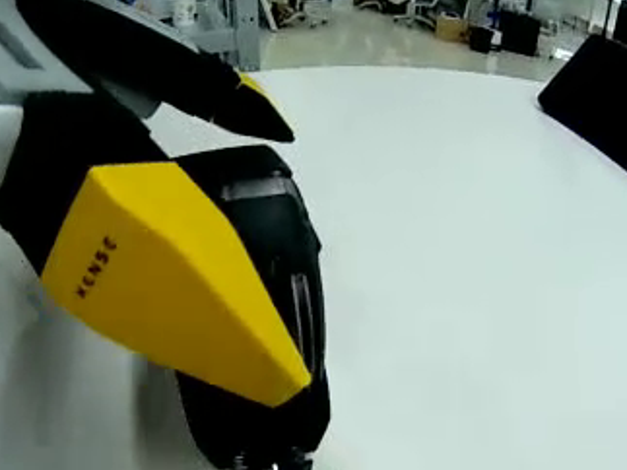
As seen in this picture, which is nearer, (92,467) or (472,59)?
(92,467)

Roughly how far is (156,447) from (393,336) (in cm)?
10.6

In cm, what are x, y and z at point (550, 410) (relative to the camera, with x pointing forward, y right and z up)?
(14.5, 10.4, -6.9)

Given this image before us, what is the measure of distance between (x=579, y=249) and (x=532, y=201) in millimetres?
51

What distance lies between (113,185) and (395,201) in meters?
0.209

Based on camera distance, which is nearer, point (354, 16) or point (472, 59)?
point (472, 59)

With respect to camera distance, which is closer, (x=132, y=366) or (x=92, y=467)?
(x=92, y=467)

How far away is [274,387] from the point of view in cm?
7.1

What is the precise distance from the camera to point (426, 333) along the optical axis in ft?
0.571

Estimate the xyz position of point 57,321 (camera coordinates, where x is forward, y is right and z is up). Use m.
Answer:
(0.168, -0.122, -0.038)

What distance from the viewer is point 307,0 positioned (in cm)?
403.4

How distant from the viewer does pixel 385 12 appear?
4.509m

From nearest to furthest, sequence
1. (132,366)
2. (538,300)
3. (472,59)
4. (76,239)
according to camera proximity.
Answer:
(76,239)
(132,366)
(538,300)
(472,59)

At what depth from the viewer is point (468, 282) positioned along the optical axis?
20.0cm

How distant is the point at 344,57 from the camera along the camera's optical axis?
3.140 meters

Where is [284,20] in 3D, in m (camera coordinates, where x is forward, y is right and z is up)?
(3.973, -0.229, 2.292)

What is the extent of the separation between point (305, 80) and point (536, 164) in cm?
24.4

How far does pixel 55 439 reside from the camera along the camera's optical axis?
4.80 inches

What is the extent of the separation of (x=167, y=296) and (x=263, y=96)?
14.4 centimetres

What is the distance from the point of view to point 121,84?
0.143m

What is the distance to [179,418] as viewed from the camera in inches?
5.36

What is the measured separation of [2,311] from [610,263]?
36.6 centimetres

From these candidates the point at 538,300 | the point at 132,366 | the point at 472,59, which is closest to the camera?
the point at 132,366
